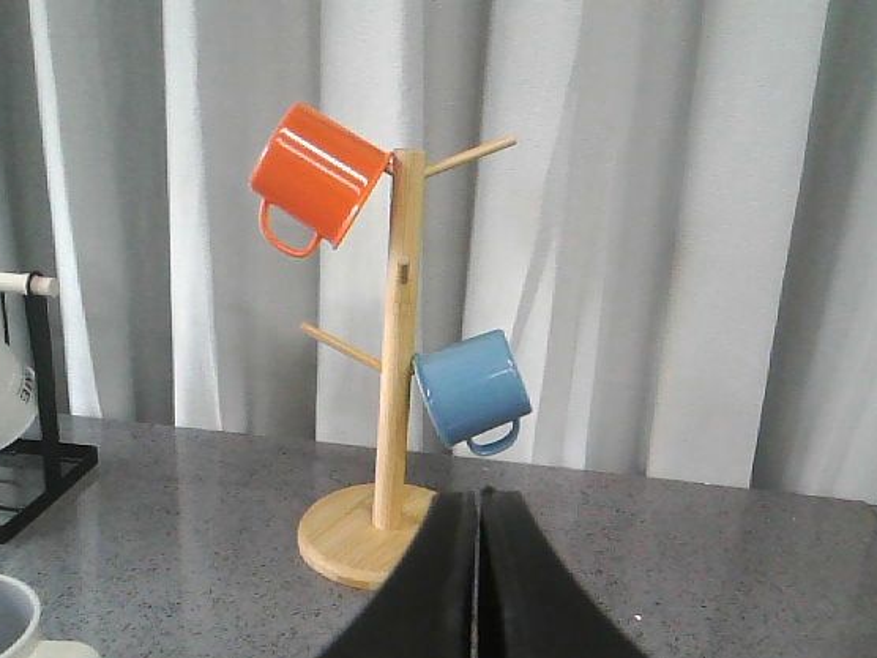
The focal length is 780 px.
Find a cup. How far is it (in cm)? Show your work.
Pixel: (473, 393)
Edge pixels: (429, 413), (522, 382)
Apparent span = sqrt((522 - 429)^2 + (413 - 382)^2) = 98 px
Real span ≈ 6.7 cm
Distance from the camera = focal length * real span / apparent span = 780 * 6.7 / 98 = 53.3 cm
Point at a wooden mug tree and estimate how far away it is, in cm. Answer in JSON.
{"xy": [358, 529], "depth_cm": 58.5}
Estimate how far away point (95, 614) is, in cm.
49.0
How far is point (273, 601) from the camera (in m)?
0.515
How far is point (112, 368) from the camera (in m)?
0.746
